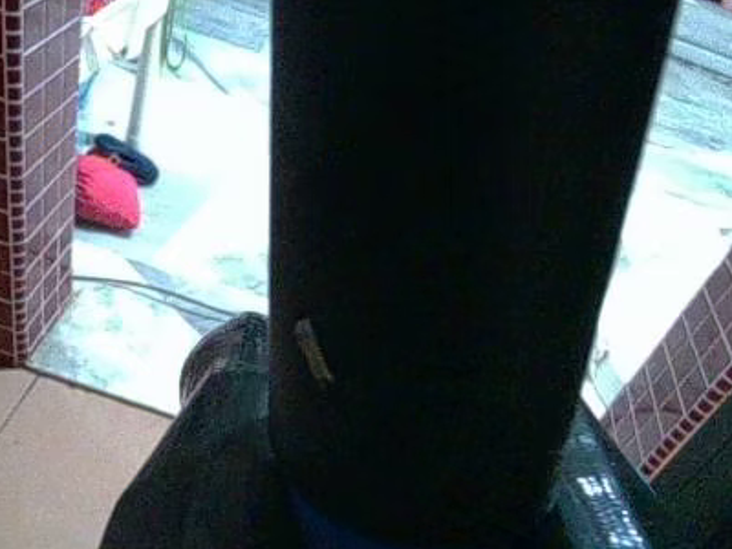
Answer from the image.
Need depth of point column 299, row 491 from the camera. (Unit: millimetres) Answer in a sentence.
Point column 299, row 491 appears at a camera distance of 61 mm.
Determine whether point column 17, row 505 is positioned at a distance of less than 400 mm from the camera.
no
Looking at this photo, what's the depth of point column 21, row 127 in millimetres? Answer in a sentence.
From the lens, point column 21, row 127 is about 821 mm away.
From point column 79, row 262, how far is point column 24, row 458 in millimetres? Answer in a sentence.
The vector from point column 79, row 262 to point column 24, row 458 has a length of 395 mm.
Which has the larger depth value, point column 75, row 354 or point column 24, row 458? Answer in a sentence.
Measured from the camera, the farther of point column 75, row 354 and point column 24, row 458 is point column 75, row 354.
